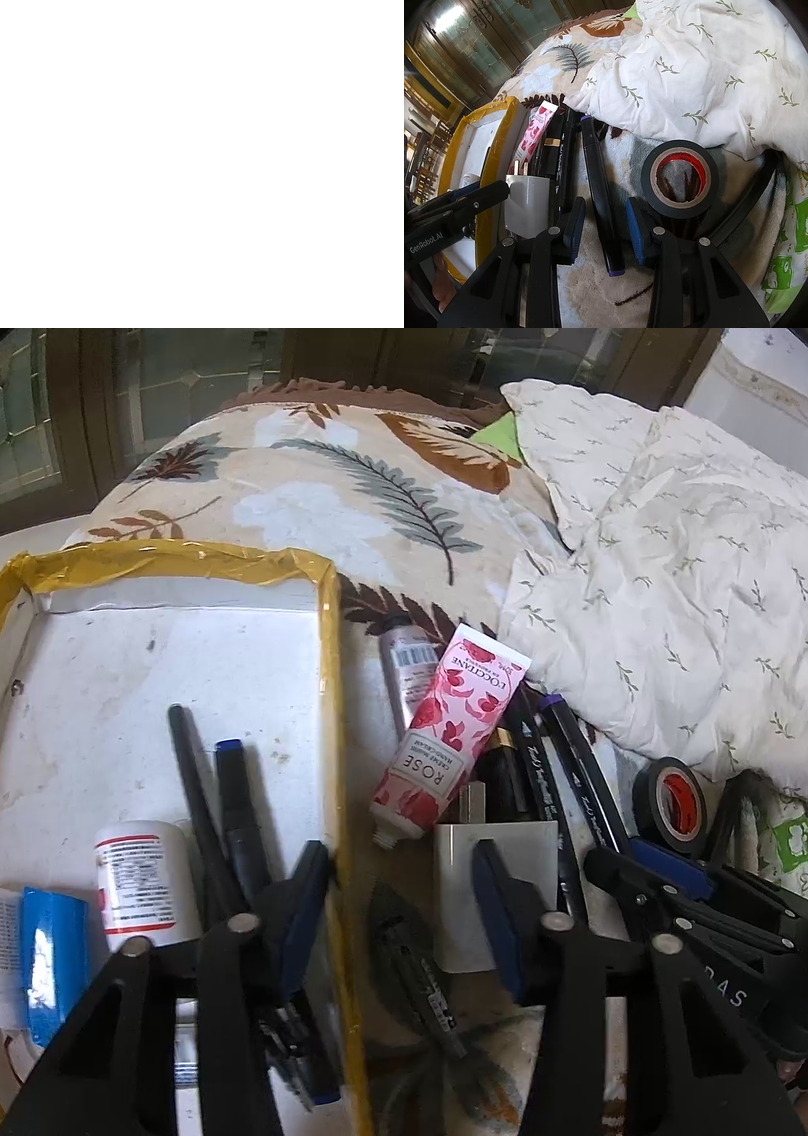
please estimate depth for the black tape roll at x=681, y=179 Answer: 4.5 in
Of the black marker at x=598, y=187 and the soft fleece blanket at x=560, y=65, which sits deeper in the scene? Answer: the soft fleece blanket
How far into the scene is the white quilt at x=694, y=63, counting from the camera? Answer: 3.4 in
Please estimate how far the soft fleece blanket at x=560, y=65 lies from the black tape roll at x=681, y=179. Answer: 10.7 in
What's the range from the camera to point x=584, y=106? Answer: 6.2 in
